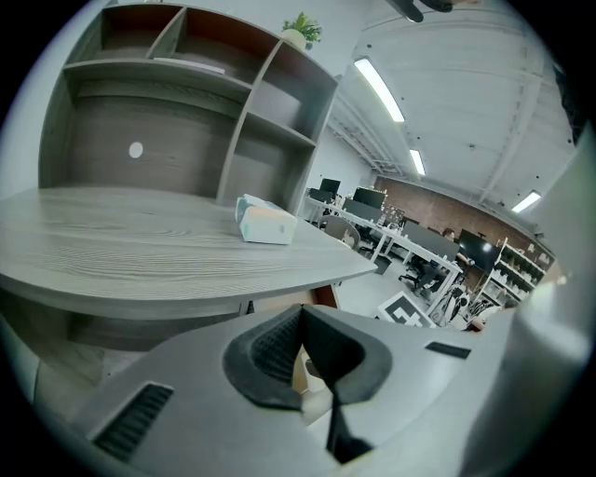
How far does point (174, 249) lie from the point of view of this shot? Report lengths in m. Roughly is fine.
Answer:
0.13 m
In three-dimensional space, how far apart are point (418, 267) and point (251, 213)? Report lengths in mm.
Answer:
2782 mm
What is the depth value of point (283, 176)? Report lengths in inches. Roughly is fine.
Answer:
21 in
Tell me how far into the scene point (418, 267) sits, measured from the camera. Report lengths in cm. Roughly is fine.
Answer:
193 cm
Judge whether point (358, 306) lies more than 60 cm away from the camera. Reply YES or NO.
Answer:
YES
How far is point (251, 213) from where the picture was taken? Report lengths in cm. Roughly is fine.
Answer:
20 cm
